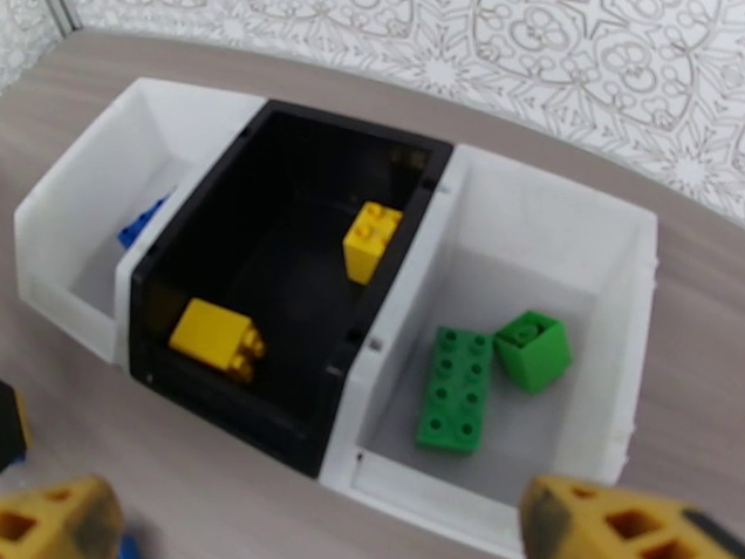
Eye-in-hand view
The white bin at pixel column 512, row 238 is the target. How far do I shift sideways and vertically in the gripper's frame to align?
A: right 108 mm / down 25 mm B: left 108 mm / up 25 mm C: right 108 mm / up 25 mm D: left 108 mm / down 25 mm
A: right 108 mm / down 25 mm
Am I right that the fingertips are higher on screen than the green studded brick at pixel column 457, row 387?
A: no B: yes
A: no
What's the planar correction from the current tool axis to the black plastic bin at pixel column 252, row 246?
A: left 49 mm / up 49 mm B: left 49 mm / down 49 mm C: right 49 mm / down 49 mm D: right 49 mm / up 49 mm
B: left 49 mm / down 49 mm
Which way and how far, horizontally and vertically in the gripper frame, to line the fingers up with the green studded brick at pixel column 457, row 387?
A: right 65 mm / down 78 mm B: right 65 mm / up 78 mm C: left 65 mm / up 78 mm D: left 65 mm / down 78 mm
A: right 65 mm / down 78 mm
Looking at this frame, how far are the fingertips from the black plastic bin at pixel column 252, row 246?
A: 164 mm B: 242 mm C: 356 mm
B: 242 mm
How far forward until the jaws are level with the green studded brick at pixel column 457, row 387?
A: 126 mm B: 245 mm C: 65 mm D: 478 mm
A: 126 mm
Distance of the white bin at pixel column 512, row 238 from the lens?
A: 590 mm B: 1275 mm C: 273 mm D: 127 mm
C: 273 mm
